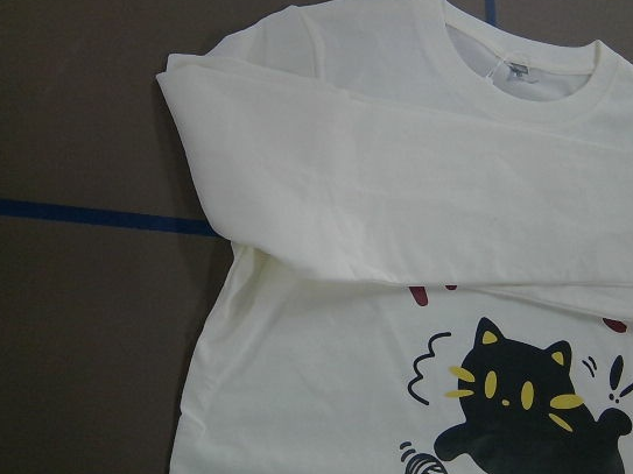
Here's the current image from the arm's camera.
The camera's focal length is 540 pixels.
Query: What's the camera's distance to the spot at pixel <218, 7>? No need to be exact. Write numbers in words.
Result: Forty centimetres.
Query: What's the camera's distance to the spot at pixel <534, 203>? No need to be exact. Write numbers in words.
Result: Forty-three centimetres.
Query: What's the camera's distance to the spot at pixel <395, 410>? No need to be exact. Write numbers in words.
Result: Thirty-six centimetres.
